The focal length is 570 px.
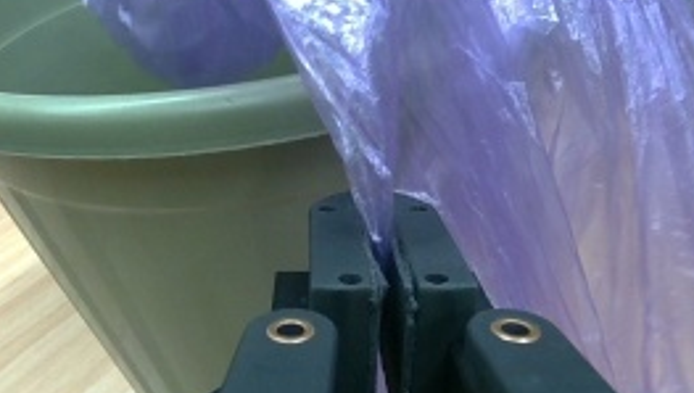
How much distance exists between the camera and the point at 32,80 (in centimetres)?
23.8

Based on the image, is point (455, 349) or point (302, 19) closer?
point (455, 349)

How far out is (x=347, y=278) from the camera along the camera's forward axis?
0.279 ft

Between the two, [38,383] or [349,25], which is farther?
[38,383]

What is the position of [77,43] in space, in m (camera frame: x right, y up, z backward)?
(-0.122, 0.069, -0.257)

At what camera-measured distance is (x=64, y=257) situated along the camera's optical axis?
6.12 inches

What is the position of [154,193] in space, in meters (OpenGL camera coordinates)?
(-0.039, 0.001, -0.115)

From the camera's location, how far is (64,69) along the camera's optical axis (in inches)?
9.97

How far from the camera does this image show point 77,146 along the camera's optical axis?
0.099 meters

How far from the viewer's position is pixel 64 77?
25.3cm

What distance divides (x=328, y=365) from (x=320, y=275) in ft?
0.064

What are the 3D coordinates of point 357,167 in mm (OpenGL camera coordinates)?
(2, 5, -100)

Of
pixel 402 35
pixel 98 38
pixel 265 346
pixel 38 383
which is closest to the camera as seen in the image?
pixel 265 346

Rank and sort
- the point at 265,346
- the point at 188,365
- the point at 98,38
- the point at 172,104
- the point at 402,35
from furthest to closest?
the point at 98,38 > the point at 188,365 > the point at 402,35 > the point at 172,104 > the point at 265,346

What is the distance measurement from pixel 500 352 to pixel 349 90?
0.054 m

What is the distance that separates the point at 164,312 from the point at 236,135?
0.259 feet

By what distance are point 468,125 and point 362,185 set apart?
0.034m

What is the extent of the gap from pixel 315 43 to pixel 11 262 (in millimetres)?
351

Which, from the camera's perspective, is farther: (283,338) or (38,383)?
(38,383)

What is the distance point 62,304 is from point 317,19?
300mm

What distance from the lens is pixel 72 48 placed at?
0.255m

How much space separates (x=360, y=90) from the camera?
4.15 inches

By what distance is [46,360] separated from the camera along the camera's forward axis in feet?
0.993
